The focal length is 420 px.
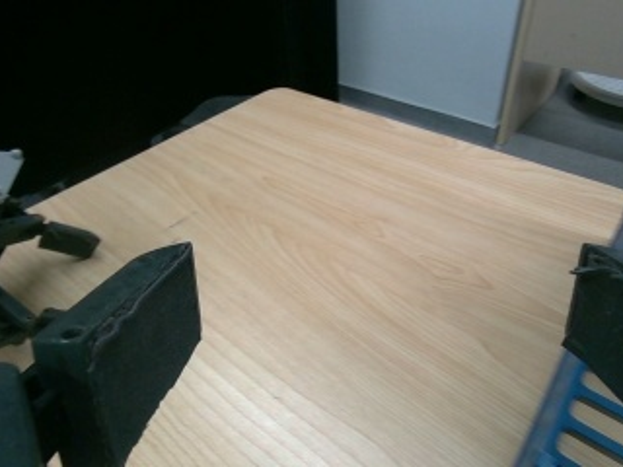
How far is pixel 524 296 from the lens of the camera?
0.976ft

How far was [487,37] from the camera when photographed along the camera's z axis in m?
1.336

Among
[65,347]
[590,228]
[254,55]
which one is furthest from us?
[254,55]

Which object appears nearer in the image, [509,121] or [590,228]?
[590,228]

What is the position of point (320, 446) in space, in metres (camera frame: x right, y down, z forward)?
(0.006, 0.122, 0.241)

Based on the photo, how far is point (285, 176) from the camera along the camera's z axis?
0.450 metres

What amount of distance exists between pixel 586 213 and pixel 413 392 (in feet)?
0.780

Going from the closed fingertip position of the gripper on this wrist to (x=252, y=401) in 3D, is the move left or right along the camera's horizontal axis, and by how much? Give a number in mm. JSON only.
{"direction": "left", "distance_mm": 54}

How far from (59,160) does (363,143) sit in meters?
1.278

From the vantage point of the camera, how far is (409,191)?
40.8 centimetres

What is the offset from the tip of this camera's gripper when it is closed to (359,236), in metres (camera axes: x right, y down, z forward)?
(0.024, -0.004, 0.255)

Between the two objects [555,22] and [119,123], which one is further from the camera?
[119,123]

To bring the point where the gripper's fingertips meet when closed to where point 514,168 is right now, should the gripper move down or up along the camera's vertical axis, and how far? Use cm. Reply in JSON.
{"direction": "up", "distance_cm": 7.3}

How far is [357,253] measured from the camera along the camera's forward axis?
35.0 centimetres

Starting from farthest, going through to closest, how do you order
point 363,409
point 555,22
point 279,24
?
point 279,24
point 555,22
point 363,409

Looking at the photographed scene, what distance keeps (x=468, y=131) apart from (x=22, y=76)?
4.677 feet

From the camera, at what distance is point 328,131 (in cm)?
51.3

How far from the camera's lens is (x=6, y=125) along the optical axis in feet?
4.104

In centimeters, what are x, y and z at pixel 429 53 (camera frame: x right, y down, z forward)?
(42.9, -65.3, 149.9)

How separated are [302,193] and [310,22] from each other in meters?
1.242

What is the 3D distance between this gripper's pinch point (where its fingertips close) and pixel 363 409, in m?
0.174

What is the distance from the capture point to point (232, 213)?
411 millimetres

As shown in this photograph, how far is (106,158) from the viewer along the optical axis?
5.064 ft

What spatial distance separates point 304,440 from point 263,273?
0.139m

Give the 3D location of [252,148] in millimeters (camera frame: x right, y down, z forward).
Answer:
(-68, -99, 501)

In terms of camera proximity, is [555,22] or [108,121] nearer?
[555,22]

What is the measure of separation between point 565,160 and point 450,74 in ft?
1.656
